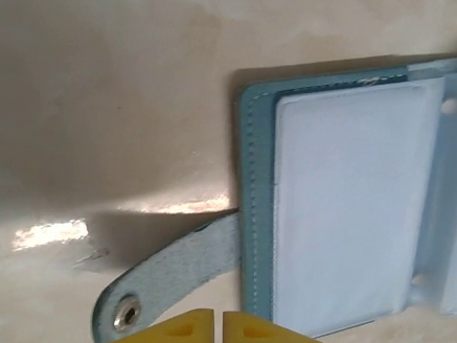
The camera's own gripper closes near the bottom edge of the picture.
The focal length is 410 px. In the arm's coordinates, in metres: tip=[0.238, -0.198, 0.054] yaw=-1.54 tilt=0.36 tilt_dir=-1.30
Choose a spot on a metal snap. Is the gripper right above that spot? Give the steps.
Metal snap: pixel (127, 314)
Going straight down, the gripper lands at: (178, 252)
Error right in the image ~ -0.018 m
Error up in the image ~ -0.016 m
Image right, in the arm's axes = (cos(yaw), sin(yaw)) = (cos(-1.54), sin(-1.54)) = (0.031, -1.000)
Image up, in the arm's axes = (-sin(yaw), cos(yaw)) = (1.000, 0.031)
Move = error right * image right + error up * image up = -0.018 * (0.031, -1.000) + (-0.016) * (1.000, 0.031) = (-0.017, 0.018) m
New position = tip + move = (0.238, -0.198) + (-0.017, 0.018) = (0.221, -0.180) m
Distance to move = sqrt((-0.017)**2 + 0.018**2) = 0.025 m
Lined up (within 0.02 m)? 0.025 >= 0.02, so no
